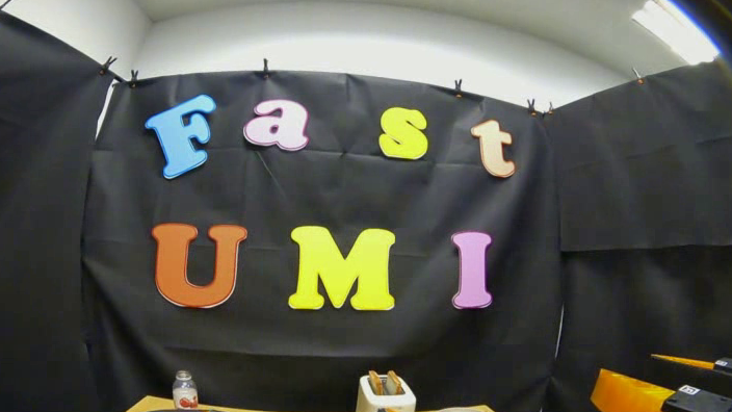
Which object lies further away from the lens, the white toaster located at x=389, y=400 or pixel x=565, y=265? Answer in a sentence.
I'd go with pixel x=565, y=265.
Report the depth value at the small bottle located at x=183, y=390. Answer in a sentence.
I'd estimate 57.5 centimeters.
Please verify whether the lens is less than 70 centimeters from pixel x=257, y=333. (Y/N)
N.
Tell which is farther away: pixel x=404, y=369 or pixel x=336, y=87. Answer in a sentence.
Pixel x=336, y=87 is more distant.
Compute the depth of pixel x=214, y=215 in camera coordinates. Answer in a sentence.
Pixel x=214, y=215 sits about 101.4 centimeters away.
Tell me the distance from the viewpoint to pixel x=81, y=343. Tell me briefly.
Close to 68.7 centimeters.
